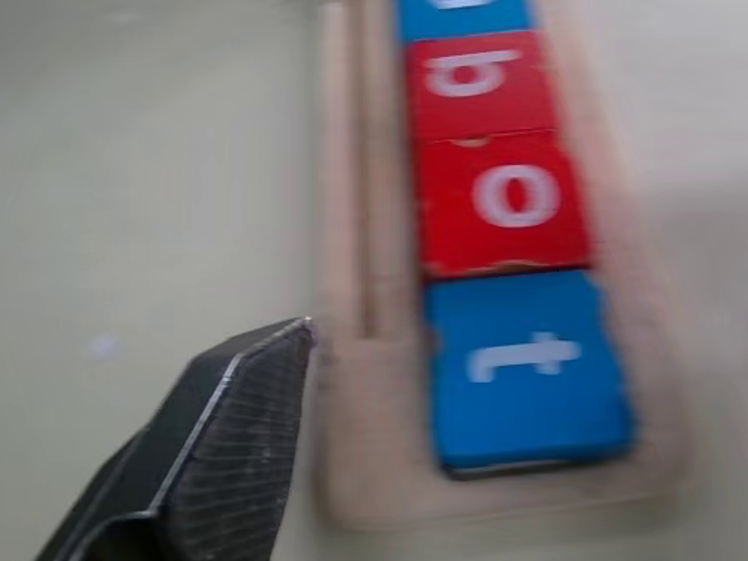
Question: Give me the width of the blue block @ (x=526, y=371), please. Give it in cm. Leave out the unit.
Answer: 3.1

